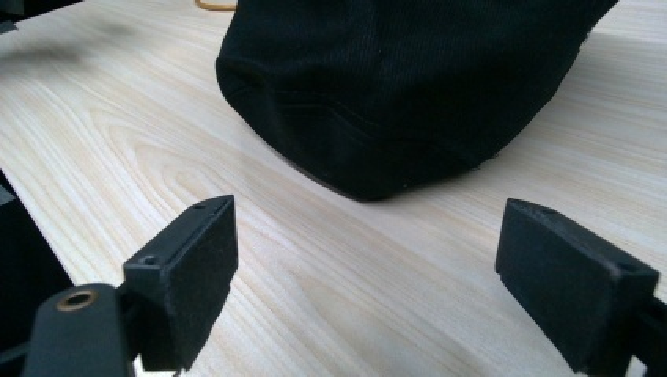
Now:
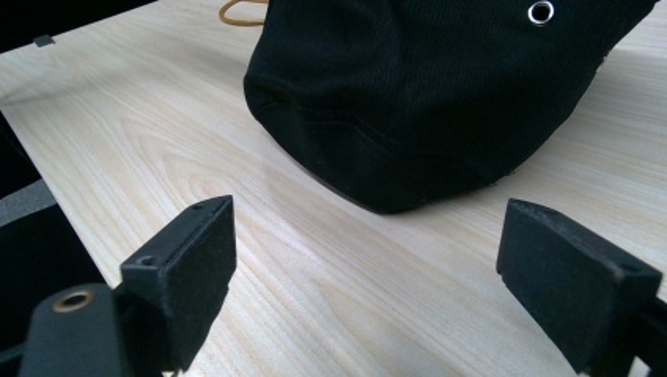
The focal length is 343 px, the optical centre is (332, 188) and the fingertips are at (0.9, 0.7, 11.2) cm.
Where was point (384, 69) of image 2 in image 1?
[359, 47]
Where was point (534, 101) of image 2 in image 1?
[516, 80]
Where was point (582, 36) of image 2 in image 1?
[567, 12]
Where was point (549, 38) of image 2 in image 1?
[533, 11]
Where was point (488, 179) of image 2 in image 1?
[471, 163]
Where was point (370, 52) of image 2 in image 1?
[344, 28]
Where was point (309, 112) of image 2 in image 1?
[282, 95]
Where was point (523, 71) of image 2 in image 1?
[505, 48]
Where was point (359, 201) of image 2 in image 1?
[338, 189]
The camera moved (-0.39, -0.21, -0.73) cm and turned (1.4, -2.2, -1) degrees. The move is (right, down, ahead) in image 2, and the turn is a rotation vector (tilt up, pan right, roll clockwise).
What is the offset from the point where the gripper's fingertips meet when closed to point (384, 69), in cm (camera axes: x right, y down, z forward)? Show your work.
In image 1: (359, 47)
Lens distortion: small
With the camera's turn undone = (359, 47) rotated by (-1.4, 2.2, 1) degrees = (374, 57)
Parallax in y = 57 − 69 = -12 px
Pixels from centre = 57 − 188 = -131 px
Depth = (focal length × move down − pixels from centre × move ahead) / parallax = (343 × (-0.21) − (-131) × (-0.73)) / (-12) = (-72.03 − 95.63) / (-12) = -167.66 / (-12) = 14.0 cm
Right of the camera = (x − centre x) × depth / focal length = (384 − 332) × 14.0 / 343 = 2.1 cm
Down from the camera = (y − centre y) × depth / focal length = (69 − 188) × 14.0 / 343 = -4.9 cm
From the fingertips = (right, down, depth) − fingertips = (2.1, -4.9, 14.0) − (0.9, 0.7, 11.2) = (1.2, -5.6, 2.8) cm
Between the fingers? no
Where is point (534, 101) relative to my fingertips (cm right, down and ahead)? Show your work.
In image 1: (516, 80)
Lens distortion: small
With the camera's turn undone = (516, 80) rotated by (-1.4, 2.2, 1) degrees = (534, 90)
Parallax in y = 90 − 101 = -11 px
Pixels from centre = 90 − 188 = -98 px
Depth = (focal length × move down − pixels from centre × move ahead) / parallax = (343 × (-0.21) − (-98) × (-0.73)) / (-11) = (-72.03 − 71.54) / (-11) = -143.57 / (-11) = 13.1 cm
Right of the camera = (x − centre x) × depth / focal length = (534 − 332) × 13.1 / 343 = 7.7 cm
Down from the camera = (y − centre y) × depth / focal length = (101 − 188) × 13.1 / 343 = -3.3 cm
From the fingertips = (right, down, depth) − fingertips = (7.7, -3.3, 13.1) − (0.9, 0.7, 11.2) = (6.8, -4.0, 1.9) cm
Between the fingers? no
